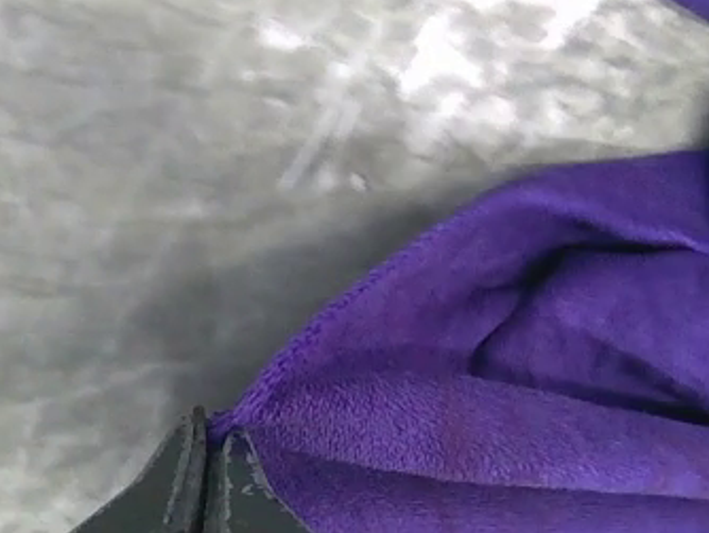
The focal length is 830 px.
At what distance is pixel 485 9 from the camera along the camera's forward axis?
0.749 feet

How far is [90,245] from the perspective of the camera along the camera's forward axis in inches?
7.39

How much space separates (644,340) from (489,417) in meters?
0.07

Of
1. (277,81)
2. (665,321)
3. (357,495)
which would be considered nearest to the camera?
(357,495)

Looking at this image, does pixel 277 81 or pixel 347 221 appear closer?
pixel 277 81

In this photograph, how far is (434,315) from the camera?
0.23 meters

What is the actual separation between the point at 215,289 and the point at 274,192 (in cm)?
2.9

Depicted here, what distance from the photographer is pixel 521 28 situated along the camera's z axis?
0.777ft

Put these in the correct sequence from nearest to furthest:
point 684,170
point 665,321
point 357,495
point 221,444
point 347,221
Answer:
1. point 221,444
2. point 357,495
3. point 347,221
4. point 665,321
5. point 684,170

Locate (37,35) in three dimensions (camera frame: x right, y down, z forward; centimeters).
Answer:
(-6.6, -4.8, 16.9)

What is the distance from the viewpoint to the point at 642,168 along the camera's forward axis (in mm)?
271

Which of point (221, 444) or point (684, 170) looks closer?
point (221, 444)

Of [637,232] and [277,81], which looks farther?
[637,232]

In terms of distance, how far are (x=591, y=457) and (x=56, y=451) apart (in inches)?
5.27

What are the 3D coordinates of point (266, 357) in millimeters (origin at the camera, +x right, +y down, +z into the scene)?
(-24, 25, 224)

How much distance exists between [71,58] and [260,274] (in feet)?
0.23

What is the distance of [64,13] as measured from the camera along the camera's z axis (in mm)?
171

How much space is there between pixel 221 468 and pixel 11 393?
0.10m

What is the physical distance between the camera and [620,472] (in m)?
0.22

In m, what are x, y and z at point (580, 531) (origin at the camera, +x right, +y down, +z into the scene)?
(0.060, 0.071, 0.225)

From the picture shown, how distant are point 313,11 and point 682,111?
0.457 ft

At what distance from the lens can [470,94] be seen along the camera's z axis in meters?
0.23

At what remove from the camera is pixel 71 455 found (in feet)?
0.66
